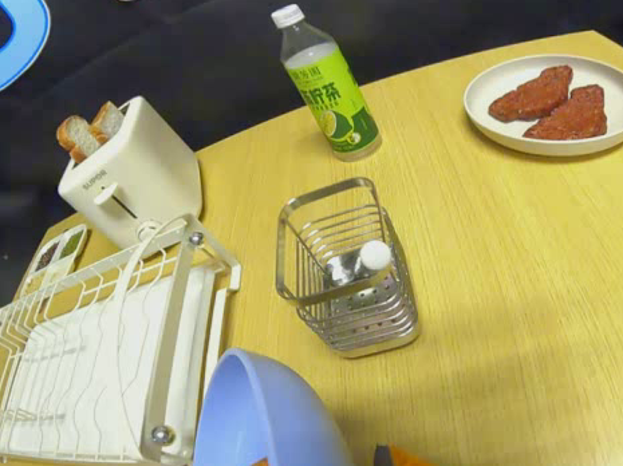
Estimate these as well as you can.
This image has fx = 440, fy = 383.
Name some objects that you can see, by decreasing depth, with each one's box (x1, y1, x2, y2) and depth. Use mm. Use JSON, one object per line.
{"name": "bread slice", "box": [56, 115, 100, 163], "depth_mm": 453}
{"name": "white toaster", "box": [58, 96, 202, 249], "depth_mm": 450}
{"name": "brown meat piece", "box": [489, 66, 572, 122], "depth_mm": 411}
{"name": "green bottle", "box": [272, 4, 379, 161], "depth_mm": 379}
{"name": "brown meat piece", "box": [524, 84, 607, 141], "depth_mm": 365}

